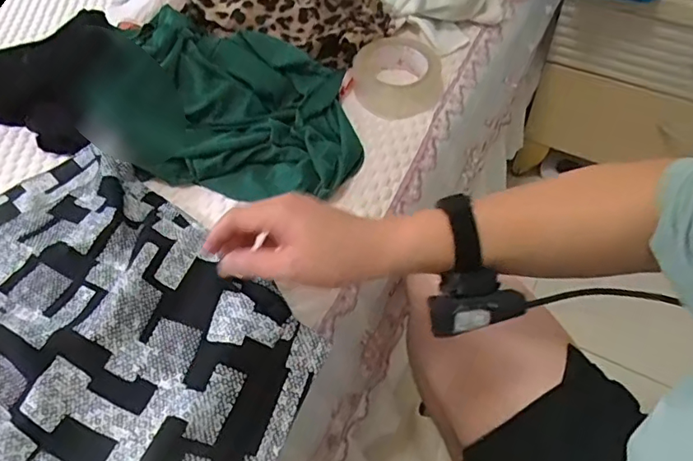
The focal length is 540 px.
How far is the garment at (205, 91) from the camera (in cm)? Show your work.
Opposite edges: (88, 77), (365, 155)
True size ≈ 33.9 cm
Apparent size = sqrt((365 - 88)^2 + (155 - 77)^2) = 288 px
Depth = focal length * true size / apparent size = 540 * 33.9 / 288 = 63.6 cm
